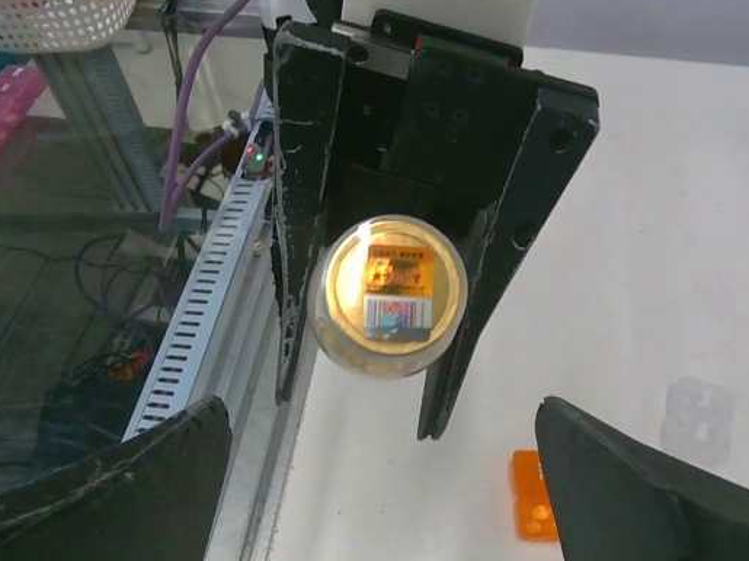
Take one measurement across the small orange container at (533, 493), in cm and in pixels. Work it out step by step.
Actual size: about 6.1 cm
Edge pixels: (522, 449), (538, 542)
Size in the image = sqrt((538 - 522)^2 + (542 - 449)^2) = 94 px
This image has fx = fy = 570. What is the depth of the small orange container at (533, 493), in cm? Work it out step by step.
Distance from the camera = focal length * actual size / size in the image = 570 * 6.1 / 94 = 37.0 cm
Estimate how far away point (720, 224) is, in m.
0.530
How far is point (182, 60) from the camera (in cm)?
68.6
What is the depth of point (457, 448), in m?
0.412
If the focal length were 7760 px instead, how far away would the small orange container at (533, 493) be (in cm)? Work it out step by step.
Distance from the camera = focal length * actual size / size in the image = 7760 * 6.1 / 94 = 503.6 cm
